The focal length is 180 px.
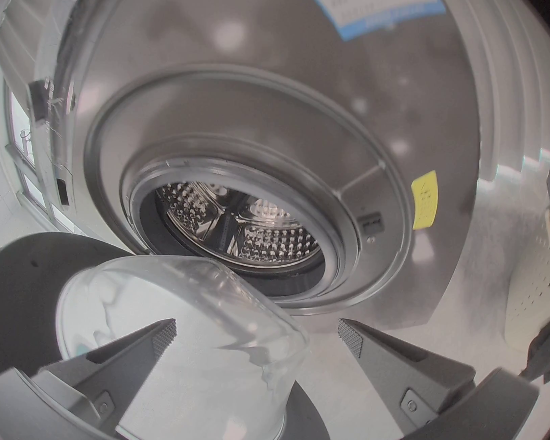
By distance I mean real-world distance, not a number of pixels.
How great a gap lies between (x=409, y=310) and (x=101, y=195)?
550mm

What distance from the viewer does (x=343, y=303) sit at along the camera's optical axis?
0.939ft

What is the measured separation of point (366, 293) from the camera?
24.3 cm

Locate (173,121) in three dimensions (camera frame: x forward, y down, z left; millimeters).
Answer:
(104, -72, 70)

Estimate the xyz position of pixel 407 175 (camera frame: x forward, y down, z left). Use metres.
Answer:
(0.104, -0.031, -0.090)

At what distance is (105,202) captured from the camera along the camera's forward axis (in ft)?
0.62

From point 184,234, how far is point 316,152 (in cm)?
33.2

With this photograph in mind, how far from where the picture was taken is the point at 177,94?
8.9 cm

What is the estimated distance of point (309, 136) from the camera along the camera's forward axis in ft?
0.34

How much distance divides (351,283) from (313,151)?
0.20 m

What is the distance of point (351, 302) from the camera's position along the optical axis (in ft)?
0.91

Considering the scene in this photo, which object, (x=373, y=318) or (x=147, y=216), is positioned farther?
(x=373, y=318)

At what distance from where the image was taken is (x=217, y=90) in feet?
0.28

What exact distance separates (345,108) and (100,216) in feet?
1.19

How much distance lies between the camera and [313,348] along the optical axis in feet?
1.59

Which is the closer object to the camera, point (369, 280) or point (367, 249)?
point (367, 249)

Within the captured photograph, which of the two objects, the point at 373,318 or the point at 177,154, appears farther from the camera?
the point at 373,318
